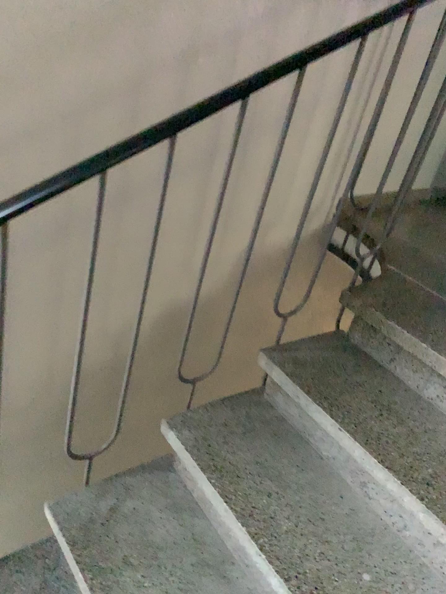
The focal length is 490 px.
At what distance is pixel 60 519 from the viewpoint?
1228 mm

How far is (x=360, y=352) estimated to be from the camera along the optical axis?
1.60 m

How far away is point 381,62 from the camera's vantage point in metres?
2.01

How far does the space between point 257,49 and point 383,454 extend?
1.21m

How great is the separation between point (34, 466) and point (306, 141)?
152 cm

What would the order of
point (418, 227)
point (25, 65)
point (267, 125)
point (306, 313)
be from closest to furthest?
point (25, 65)
point (267, 125)
point (418, 227)
point (306, 313)

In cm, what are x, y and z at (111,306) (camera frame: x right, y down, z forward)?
(-36, 5, 161)

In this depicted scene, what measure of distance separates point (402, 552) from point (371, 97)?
5.73 feet

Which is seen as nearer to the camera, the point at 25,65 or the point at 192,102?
the point at 25,65

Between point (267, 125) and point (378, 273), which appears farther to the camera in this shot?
point (378, 273)

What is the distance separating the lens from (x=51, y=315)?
142 cm

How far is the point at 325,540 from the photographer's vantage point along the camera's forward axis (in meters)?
1.14

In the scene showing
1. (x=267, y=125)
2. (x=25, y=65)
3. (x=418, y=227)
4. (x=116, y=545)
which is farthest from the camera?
(x=418, y=227)

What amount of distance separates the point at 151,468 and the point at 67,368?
0.44 m

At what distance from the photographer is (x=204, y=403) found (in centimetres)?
152

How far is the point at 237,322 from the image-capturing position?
2246mm

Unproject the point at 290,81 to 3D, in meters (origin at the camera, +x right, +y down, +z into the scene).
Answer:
(0.23, -0.70, 1.63)

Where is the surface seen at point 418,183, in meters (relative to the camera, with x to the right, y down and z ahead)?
(0.87, -0.48, 2.19)

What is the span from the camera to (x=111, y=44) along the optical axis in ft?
3.79

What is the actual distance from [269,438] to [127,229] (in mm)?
749

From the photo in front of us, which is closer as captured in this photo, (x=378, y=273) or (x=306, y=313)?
(x=378, y=273)

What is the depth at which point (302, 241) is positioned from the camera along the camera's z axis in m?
2.19

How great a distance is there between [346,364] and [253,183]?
0.76m
